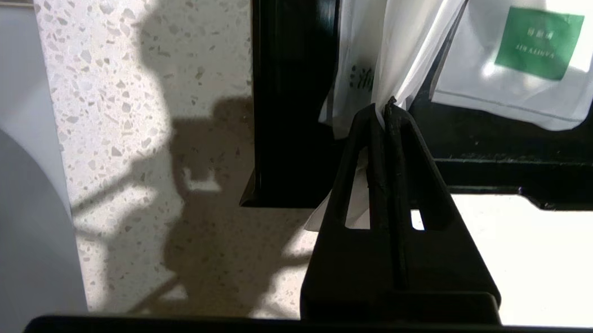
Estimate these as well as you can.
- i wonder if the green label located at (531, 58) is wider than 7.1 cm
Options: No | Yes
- No
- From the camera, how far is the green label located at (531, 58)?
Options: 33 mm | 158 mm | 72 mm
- 158 mm
